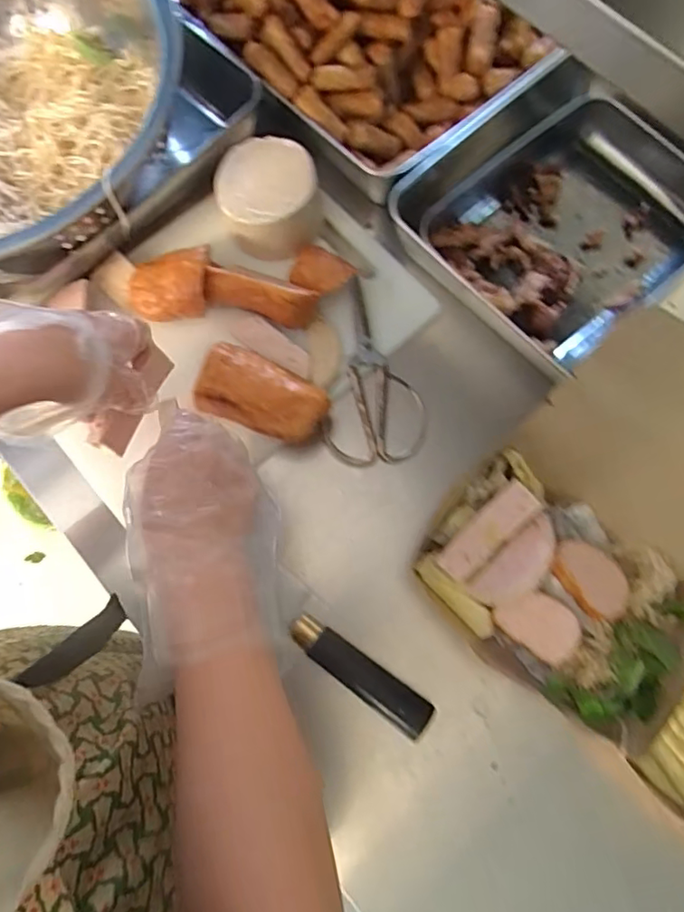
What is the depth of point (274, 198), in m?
0.493
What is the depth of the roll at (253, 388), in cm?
48.7
